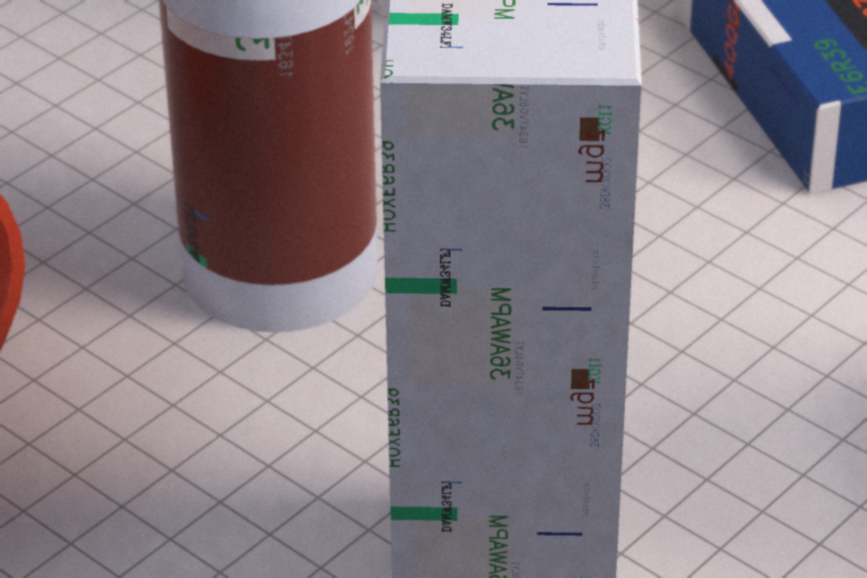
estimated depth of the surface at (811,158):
69.7 cm
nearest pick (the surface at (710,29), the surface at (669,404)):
The surface at (669,404)
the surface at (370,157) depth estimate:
65.2 cm
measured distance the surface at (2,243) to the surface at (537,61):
22.1 cm
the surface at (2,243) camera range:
62.9 cm
